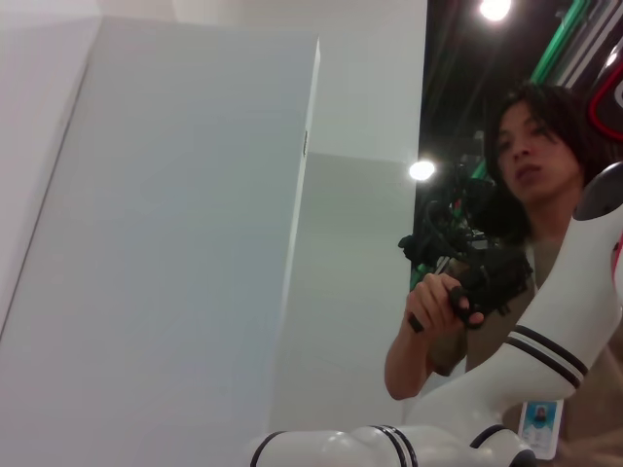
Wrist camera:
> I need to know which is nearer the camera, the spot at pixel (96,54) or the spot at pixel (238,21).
the spot at pixel (96,54)
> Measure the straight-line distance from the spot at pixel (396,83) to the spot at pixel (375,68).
0.112 metres
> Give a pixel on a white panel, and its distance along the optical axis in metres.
(176,214), 0.894 metres
